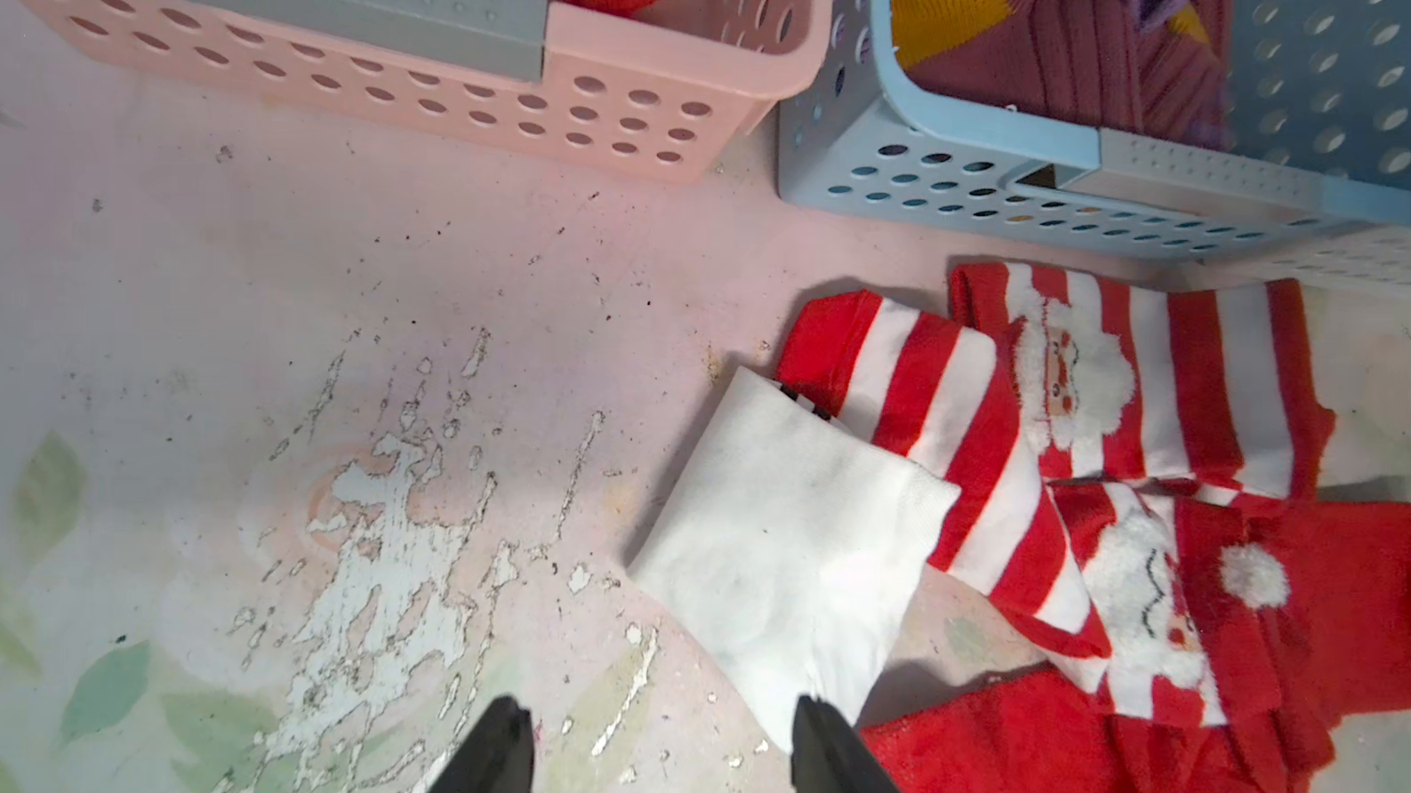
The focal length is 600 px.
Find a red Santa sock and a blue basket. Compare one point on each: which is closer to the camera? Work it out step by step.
Red Santa sock: pixel (1159, 384), depth ≈ 24.5 cm
Blue basket: pixel (1343, 66), depth ≈ 21.6 cm
Comparison: 21.6 < 24.5
Answer: blue basket
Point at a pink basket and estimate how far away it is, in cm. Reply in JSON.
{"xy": [650, 88], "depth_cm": 14.2}
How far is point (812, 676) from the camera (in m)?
0.183
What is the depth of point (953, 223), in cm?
23.1
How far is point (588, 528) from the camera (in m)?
0.199
